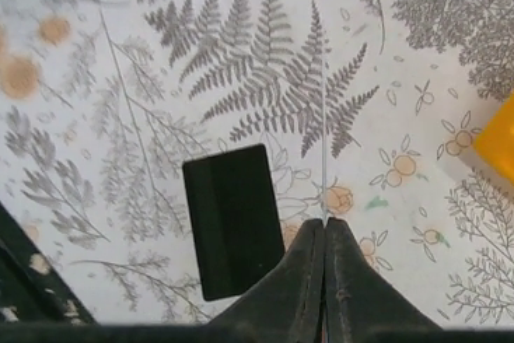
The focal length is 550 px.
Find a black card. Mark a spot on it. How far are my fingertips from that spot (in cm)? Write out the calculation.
Where the fingertips would meet: at (325, 234), depth ≈ 14.9 cm
Black card: at (238, 242), depth ≈ 32.3 cm
Forward = object depth - fingertip depth = 32.3 - 14.9 = 17.4 cm
Right of the fingertips ≈ -5.3 cm
Down from the fingertips ≈ 2.8 cm
Straight-line distance = √(forward² + right² + down²) = √(17.4² + (-5.3)² + 2.8²) = 18.4 cm
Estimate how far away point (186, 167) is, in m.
0.33
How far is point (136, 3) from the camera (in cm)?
35.7
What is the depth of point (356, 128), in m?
0.32
